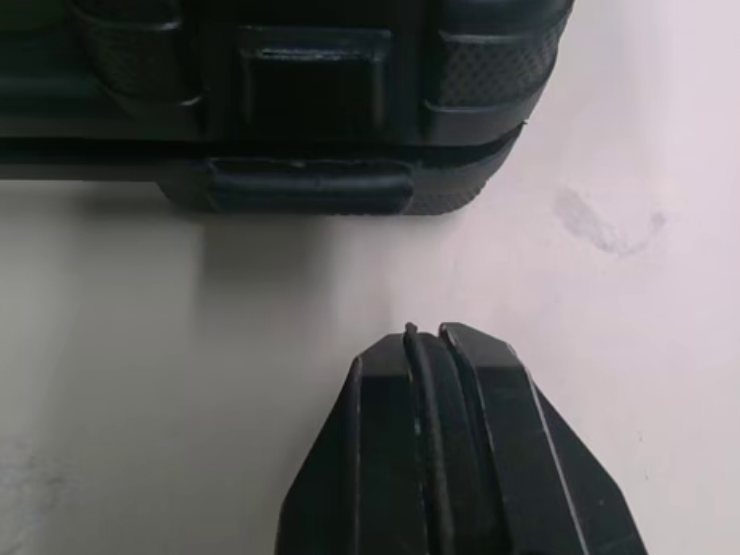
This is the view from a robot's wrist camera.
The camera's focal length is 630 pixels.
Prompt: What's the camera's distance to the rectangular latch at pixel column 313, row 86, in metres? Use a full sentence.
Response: The rectangular latch at pixel column 313, row 86 sits 0.077m from the camera.

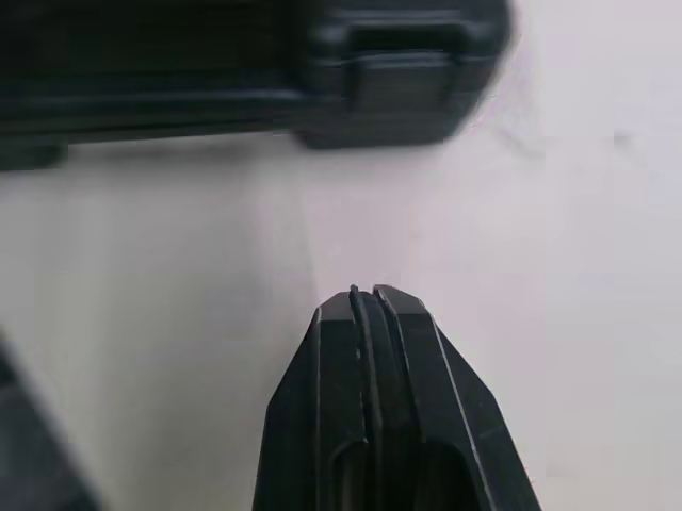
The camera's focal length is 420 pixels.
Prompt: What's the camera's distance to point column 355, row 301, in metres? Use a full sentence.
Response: Point column 355, row 301 sits 0.079m from the camera.

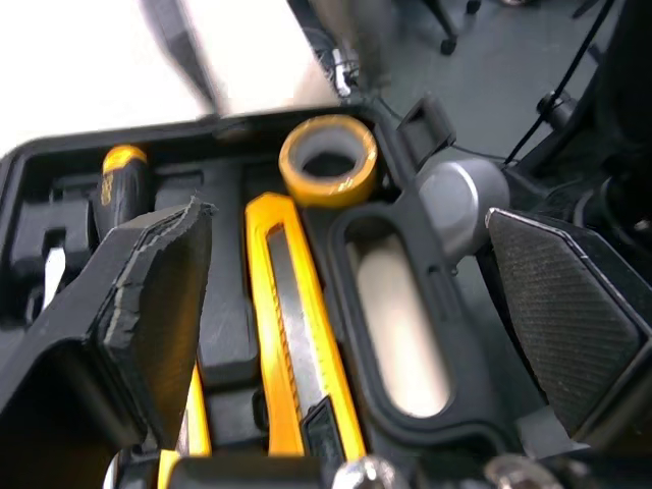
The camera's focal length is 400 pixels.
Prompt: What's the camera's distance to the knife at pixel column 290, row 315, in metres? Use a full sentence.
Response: The knife at pixel column 290, row 315 sits 0.162m from the camera.

